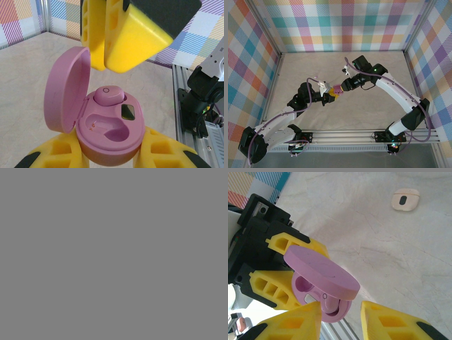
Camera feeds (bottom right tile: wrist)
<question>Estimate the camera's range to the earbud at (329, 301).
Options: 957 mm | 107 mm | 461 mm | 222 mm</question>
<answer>107 mm</answer>
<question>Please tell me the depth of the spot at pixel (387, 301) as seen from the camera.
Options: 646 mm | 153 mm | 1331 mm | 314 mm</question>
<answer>314 mm</answer>
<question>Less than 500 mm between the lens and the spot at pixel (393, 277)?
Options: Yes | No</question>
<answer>Yes</answer>
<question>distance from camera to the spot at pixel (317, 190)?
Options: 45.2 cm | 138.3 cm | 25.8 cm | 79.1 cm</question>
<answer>45.2 cm</answer>
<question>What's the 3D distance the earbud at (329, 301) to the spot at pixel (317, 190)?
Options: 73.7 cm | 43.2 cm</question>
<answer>43.2 cm</answer>
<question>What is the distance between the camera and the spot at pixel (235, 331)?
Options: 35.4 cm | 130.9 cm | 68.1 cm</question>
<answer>68.1 cm</answer>
